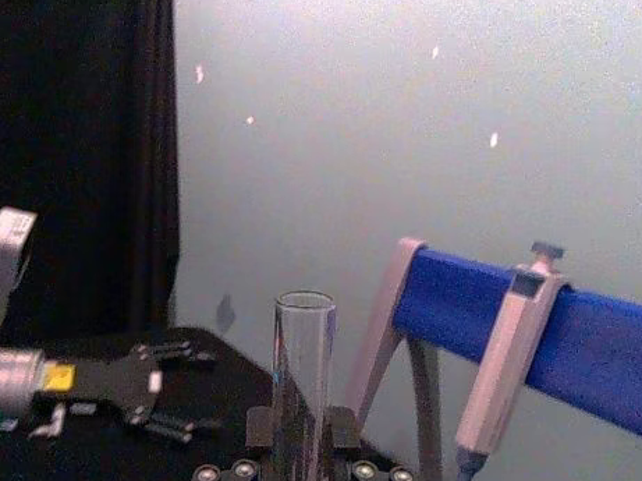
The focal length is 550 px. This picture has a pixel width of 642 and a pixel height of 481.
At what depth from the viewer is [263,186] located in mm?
831

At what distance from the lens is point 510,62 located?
0.502 metres

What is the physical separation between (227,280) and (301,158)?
292 mm

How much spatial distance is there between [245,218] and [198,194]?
6.82 inches

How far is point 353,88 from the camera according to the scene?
2.177 ft

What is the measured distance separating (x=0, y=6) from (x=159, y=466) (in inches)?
31.50

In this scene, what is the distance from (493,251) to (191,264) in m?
0.664

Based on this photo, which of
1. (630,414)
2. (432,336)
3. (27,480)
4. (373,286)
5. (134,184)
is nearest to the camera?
(630,414)

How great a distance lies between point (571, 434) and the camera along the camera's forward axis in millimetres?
468

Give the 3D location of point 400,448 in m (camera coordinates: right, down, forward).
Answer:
(0.089, 0.236, 0.626)

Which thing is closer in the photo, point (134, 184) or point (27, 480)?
point (27, 480)

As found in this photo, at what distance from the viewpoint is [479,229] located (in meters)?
0.537

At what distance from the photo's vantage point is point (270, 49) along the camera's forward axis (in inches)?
31.25

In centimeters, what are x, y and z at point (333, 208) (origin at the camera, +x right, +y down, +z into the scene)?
(1.5, -4.1, 70.6)

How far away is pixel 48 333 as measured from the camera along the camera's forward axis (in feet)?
3.335

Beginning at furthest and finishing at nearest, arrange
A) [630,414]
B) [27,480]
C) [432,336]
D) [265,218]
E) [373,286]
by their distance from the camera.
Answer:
[265,218], [373,286], [27,480], [432,336], [630,414]

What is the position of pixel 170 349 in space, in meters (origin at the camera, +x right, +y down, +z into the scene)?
(-0.139, 0.101, 0.496)

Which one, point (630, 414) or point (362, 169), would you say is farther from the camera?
point (362, 169)

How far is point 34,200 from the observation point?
0.964 metres

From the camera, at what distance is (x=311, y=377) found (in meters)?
0.140

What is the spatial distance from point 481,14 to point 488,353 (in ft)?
1.085

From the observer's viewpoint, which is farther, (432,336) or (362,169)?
(362,169)

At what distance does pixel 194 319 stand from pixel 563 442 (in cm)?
73.5
